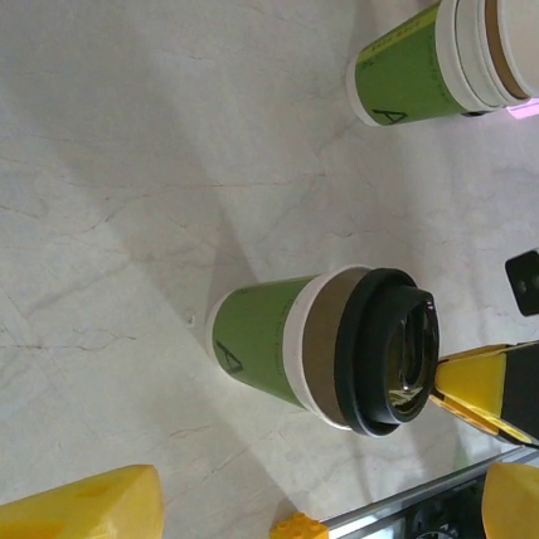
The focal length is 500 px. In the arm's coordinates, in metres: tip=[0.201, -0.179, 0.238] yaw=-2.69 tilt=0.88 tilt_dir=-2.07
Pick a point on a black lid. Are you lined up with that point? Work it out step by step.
Black lid: at (388, 340)
Where the gripper would land if lowered straight down: (14, 377)
Error right in the picture ≈ 0.115 m
Error up in the picture ≈ 0.019 m
Picture right, in the arm's axes = (cos(yaw), sin(yaw)) = (cos(-2.69), sin(-2.69)) = (-0.900, -0.436)
Picture up, in the arm's axes = (-sin(yaw), cos(yaw)) = (0.436, -0.900)
Move = error right × picture right + error up × picture up = 0.115 × (-0.900, -0.436) + 0.019 × (0.436, -0.900) = (-0.095, -0.067) m
Target = tip + move = (0.201, -0.179) + (-0.095, -0.067) = (0.106, -0.246) m
Length of the move = √((-0.095)² + (-0.067)²) = 0.116 m
Lined up (within 0.02 m)? 0.116 ≥ 0.02, so no
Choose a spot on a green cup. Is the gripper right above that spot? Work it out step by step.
Green cup: at (404, 78)
Where the gripper would land if lowered straight down: (14, 377)
Error right in the picture ≈ 0.229 m
Error up in the picture ≈ 0.200 m
Picture right, in the arm's axes = (cos(yaw), sin(yaw)) = (cos(-2.69), sin(-2.69)) = (-0.900, -0.436)
Picture up, in the arm's axes = (-sin(yaw), cos(yaw)) = (0.436, -0.900)
Move = error right × picture right + error up × picture up = 0.229 × (-0.900, -0.436) + 0.200 × (0.436, -0.900) = (-0.119, -0.280) m
Target = tip + move = (0.201, -0.179) + (-0.119, -0.280) = (0.082, -0.459) m
Length of the move = √((-0.119)² + (-0.280)²) = 0.304 m
Lined up (within 0.02 m)? 0.304 ≥ 0.02, so no
